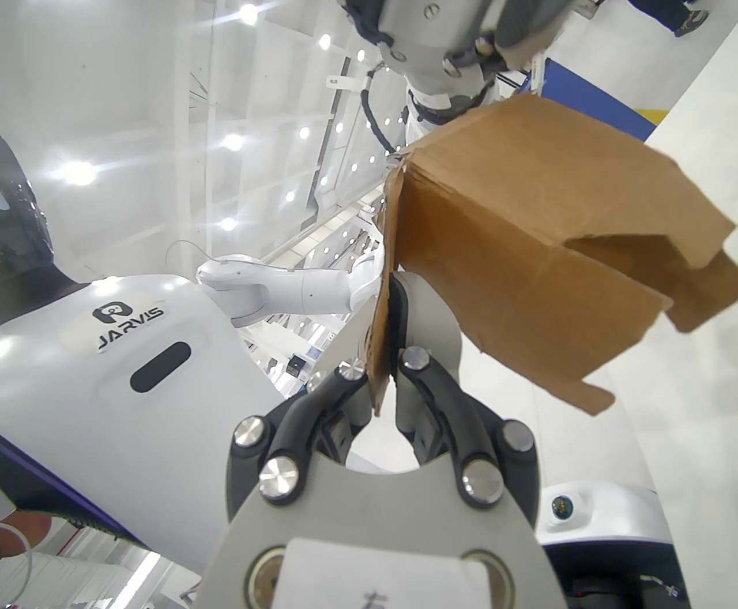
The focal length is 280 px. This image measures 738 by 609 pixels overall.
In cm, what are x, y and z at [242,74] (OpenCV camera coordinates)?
(-186.9, -297.2, 357.1)

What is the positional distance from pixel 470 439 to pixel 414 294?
0.172 ft

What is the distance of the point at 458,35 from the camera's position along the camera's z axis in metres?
0.14

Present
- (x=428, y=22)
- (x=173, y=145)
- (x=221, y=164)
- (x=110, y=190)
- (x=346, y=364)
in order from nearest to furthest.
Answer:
(x=346, y=364) < (x=428, y=22) < (x=110, y=190) < (x=173, y=145) < (x=221, y=164)

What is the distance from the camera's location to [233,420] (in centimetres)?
31.9

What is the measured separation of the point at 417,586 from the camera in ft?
0.14

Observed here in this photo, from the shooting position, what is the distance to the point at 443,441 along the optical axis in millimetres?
68

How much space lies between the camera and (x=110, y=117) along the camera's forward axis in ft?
9.14

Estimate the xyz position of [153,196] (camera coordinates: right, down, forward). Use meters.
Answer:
(-3.094, -1.306, 3.570)

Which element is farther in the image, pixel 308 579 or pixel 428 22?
pixel 428 22

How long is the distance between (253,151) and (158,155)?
1.41 metres

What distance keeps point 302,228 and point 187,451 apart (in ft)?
21.02

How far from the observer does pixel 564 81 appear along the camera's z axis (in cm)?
100.4

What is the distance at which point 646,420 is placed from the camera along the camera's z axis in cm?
25.4

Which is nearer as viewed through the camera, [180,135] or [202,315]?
[202,315]

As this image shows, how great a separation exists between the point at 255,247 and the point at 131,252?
2.13m

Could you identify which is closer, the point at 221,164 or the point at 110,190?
the point at 110,190

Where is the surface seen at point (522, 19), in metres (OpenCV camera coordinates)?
(0.067, -0.129, 0.123)

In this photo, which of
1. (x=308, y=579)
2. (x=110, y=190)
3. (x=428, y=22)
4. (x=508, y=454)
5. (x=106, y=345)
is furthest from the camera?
(x=110, y=190)

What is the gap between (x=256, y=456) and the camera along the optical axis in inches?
2.57

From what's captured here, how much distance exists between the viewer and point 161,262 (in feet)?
13.38

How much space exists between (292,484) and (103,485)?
1.068 feet

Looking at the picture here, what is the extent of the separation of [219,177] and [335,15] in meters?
3.07
